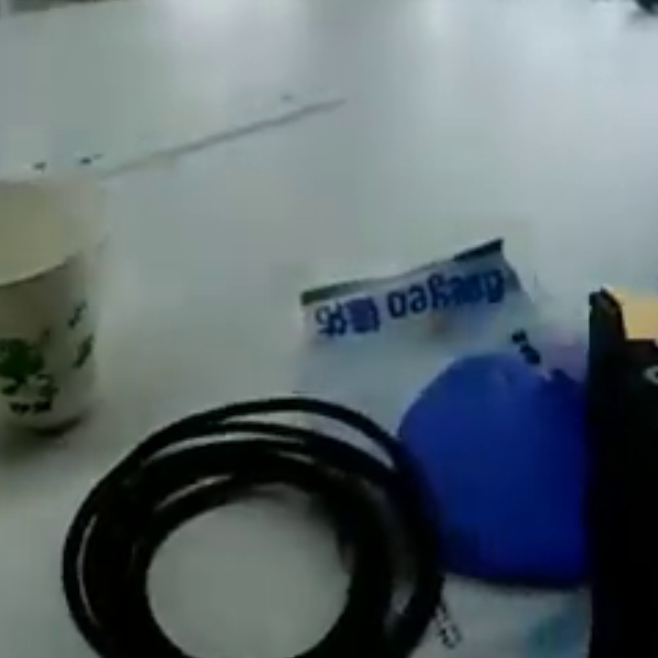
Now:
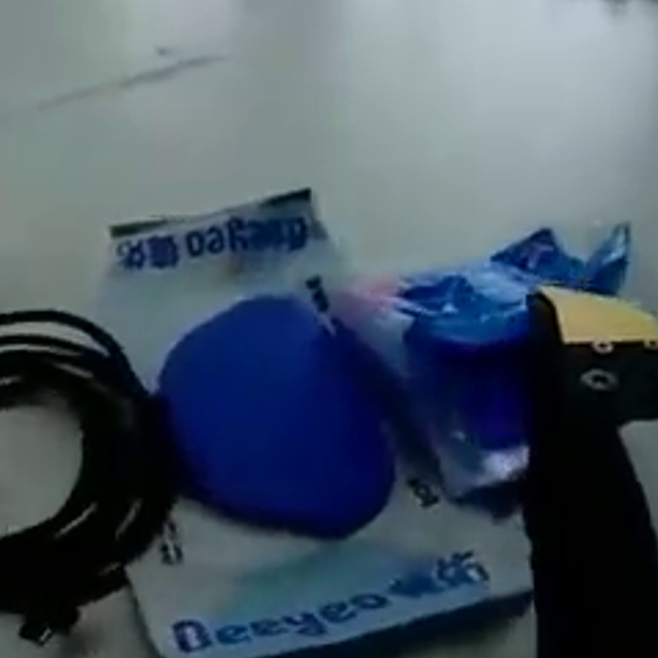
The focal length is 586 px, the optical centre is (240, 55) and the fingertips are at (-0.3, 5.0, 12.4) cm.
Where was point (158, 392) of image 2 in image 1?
[400, 466]
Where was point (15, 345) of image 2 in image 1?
[224, 435]
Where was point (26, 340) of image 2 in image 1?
[236, 428]
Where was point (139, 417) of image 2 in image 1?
[389, 498]
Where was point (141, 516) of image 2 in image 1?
[415, 602]
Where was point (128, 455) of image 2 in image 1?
[389, 542]
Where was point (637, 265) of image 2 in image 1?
out of view
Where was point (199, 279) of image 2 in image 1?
[405, 341]
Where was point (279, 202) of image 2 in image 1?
[474, 255]
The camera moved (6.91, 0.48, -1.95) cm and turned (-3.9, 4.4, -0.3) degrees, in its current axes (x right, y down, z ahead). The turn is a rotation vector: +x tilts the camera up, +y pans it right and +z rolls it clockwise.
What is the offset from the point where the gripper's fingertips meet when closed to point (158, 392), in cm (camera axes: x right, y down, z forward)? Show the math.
Match in image 1: (400, 466)
Lens distortion: too large to triangulate
Estimated depth: about 18.6 cm
Right of the camera: about -3.0 cm
Down from the camera: about 12.2 cm
From the fingertips = (right, down, depth) - fingertips = (-3.0, 12.2, 18.6) - (-0.3, 5.0, 12.4) = (-2.7, 7.2, 6.2) cm
Between the fingers? no
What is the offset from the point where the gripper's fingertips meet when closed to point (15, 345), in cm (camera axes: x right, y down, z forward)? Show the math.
Match in image 1: (224, 435)
Lens distortion: too large to triangulate
Estimated depth: about 20.1 cm
Right of the camera: about -9.0 cm
Down from the camera: about 11.6 cm
From the fingertips = (right, down, depth) - fingertips = (-9.0, 11.6, 20.1) - (-0.3, 5.0, 12.4) = (-8.7, 6.6, 7.7) cm
Between the fingers? no
